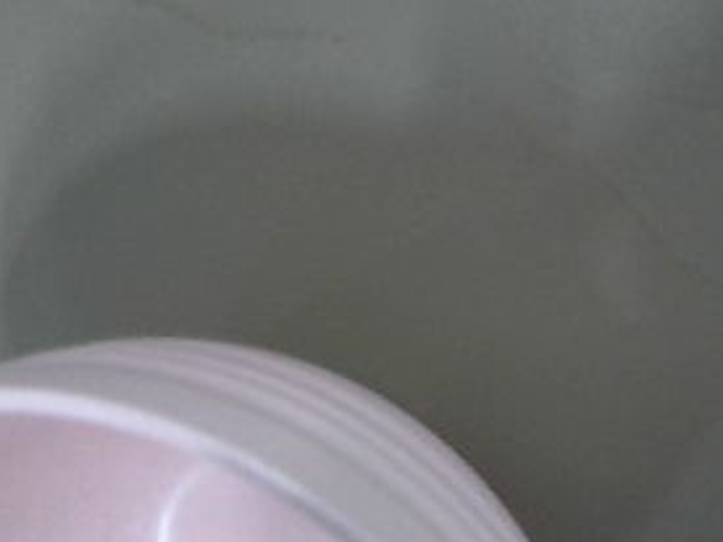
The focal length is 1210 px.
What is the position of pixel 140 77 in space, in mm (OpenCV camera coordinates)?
(-34, -30, 191)

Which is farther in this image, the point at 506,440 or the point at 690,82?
the point at 506,440

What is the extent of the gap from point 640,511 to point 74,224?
102 millimetres

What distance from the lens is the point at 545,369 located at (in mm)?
183

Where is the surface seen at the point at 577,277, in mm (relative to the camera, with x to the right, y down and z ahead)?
(31, 1, 176)

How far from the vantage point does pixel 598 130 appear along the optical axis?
0.166m

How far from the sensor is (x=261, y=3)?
0.586 ft

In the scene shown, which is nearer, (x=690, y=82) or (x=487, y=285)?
(x=690, y=82)

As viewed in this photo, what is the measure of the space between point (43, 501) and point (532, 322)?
7.9cm

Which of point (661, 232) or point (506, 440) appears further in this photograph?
point (506, 440)

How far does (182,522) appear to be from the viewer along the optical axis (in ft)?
0.680

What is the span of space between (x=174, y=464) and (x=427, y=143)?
0.219ft

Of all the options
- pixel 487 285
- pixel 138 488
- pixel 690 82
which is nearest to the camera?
pixel 690 82

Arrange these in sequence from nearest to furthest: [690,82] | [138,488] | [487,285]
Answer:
[690,82]
[487,285]
[138,488]

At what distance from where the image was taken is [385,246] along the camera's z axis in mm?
186

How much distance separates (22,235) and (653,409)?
0.353 ft

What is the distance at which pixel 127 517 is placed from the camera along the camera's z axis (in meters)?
0.205

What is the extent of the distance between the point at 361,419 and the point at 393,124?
4.4 centimetres

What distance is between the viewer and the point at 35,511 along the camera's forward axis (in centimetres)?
19.6

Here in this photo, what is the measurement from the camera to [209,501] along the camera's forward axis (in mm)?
205

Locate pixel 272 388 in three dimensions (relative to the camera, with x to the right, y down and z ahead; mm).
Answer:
(-11, 15, 160)

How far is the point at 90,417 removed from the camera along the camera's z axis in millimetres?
150
